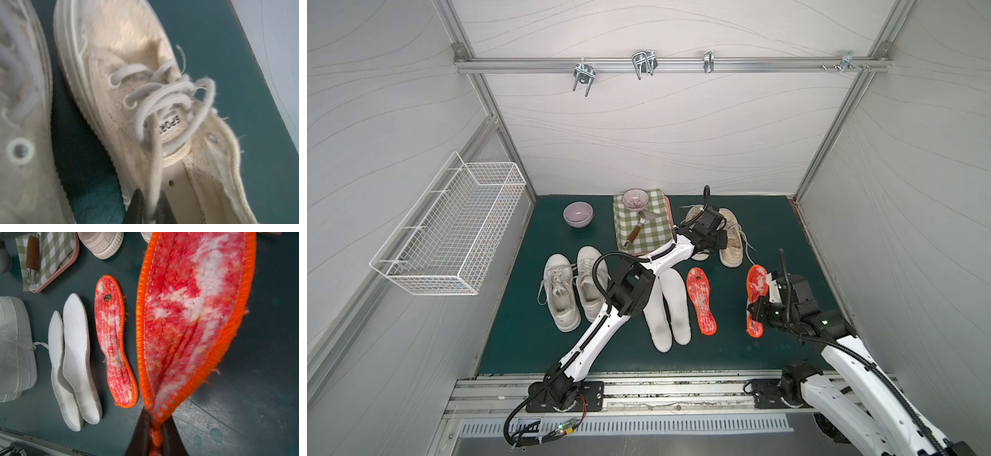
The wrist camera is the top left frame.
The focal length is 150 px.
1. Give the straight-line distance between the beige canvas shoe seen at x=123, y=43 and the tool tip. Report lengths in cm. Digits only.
11.5
